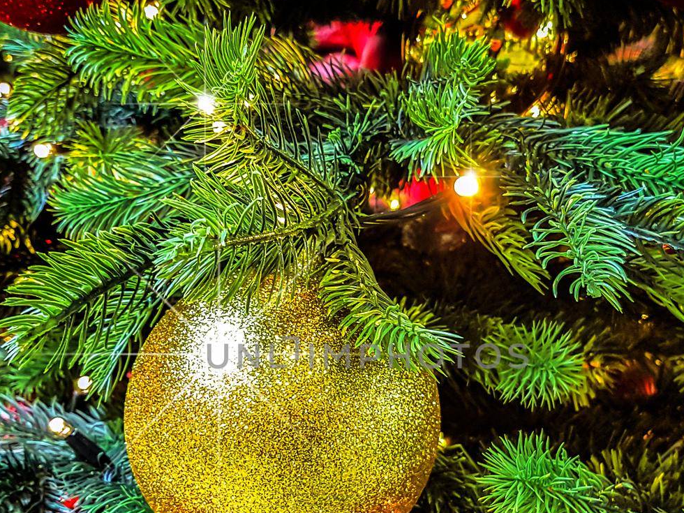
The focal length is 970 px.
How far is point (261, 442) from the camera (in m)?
0.31
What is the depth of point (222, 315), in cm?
31.9
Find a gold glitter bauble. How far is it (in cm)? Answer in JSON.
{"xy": [275, 434], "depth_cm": 31.2}
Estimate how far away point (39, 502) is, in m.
0.41
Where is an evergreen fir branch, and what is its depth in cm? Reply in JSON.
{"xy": [653, 164], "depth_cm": 30.3}
